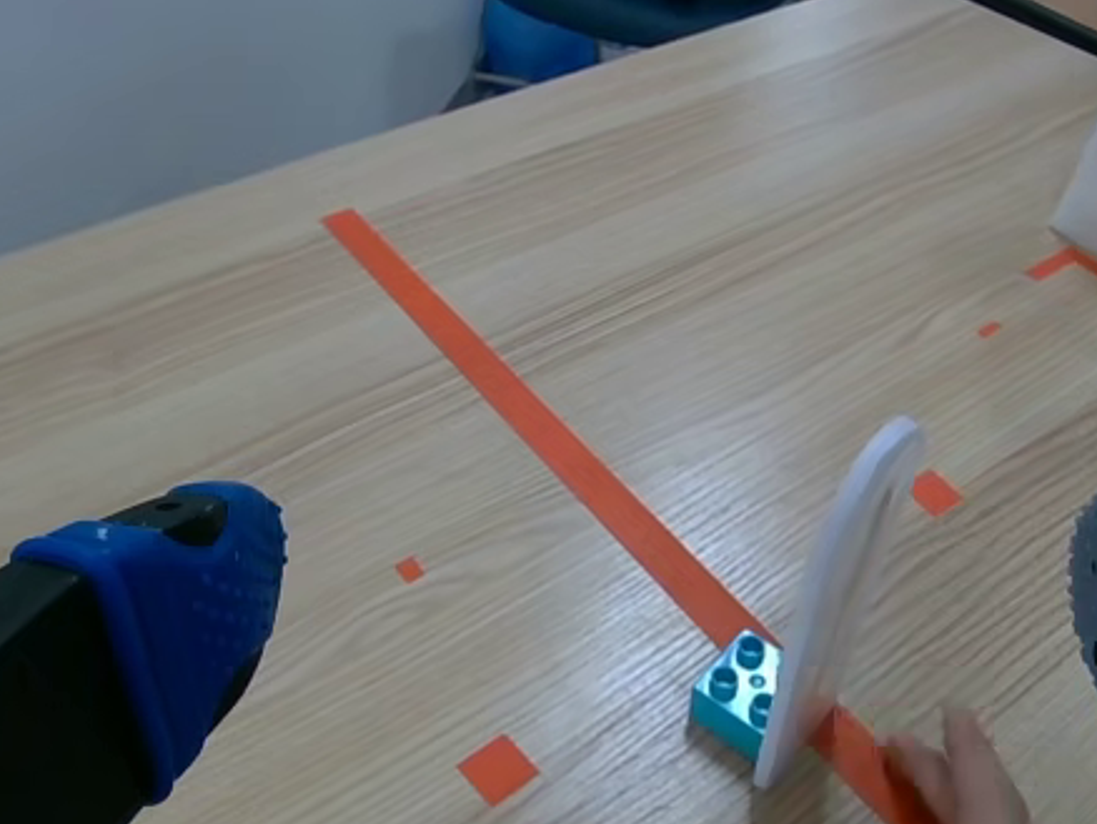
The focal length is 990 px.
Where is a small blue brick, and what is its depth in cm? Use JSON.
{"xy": [730, 705], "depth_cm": 32.8}
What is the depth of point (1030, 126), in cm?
61.5
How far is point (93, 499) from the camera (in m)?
0.397
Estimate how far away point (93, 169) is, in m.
0.997
